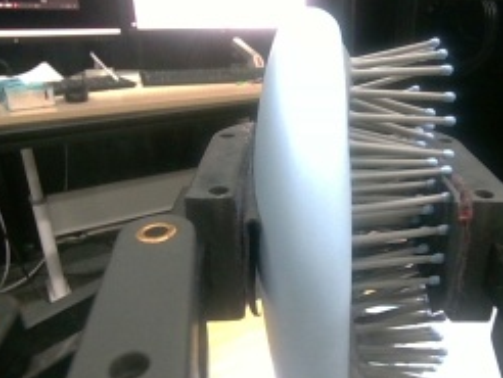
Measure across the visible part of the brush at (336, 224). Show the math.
Real span ≈ 3.9 cm
Edge pixels: (261, 221), (449, 230)
Apparent span = √((449 − 261)² + (230 − 221)²) = 188 px
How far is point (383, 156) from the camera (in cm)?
10.0
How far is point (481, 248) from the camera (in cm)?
8.7
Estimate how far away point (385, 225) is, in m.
0.10
